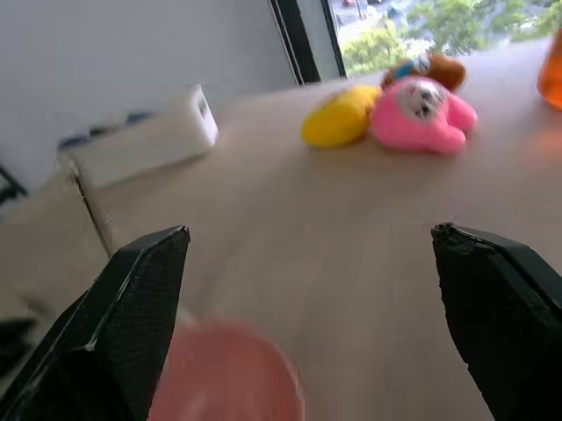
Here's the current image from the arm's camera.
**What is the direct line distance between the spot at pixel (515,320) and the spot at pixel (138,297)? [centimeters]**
7.1 centimeters or so.

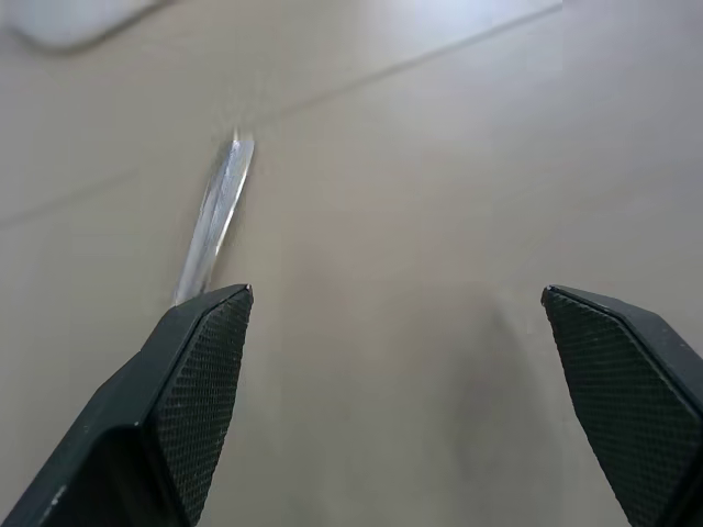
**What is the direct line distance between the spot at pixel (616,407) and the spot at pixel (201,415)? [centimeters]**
6.9 centimeters or so.

